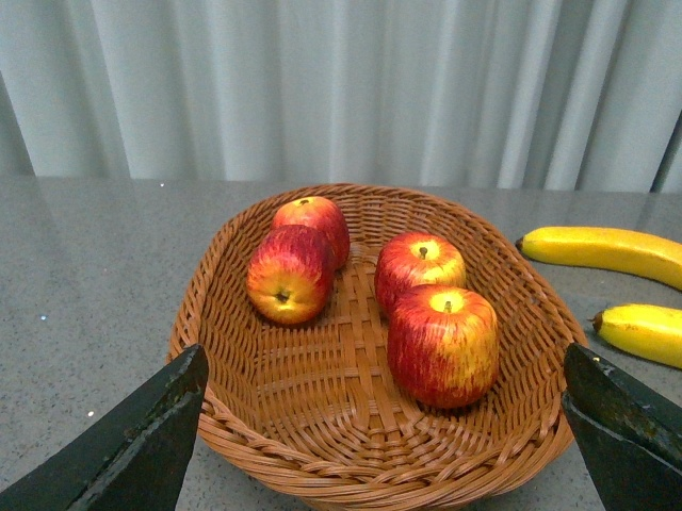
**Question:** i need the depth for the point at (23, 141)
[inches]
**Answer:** 25.9 in

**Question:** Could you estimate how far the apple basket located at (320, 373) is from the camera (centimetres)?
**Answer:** 28.8 cm

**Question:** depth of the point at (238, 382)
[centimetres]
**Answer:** 25.8 cm

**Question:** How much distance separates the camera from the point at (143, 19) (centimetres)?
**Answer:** 56.8 cm

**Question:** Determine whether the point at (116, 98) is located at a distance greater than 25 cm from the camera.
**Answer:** Yes

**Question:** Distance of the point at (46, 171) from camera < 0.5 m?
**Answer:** No

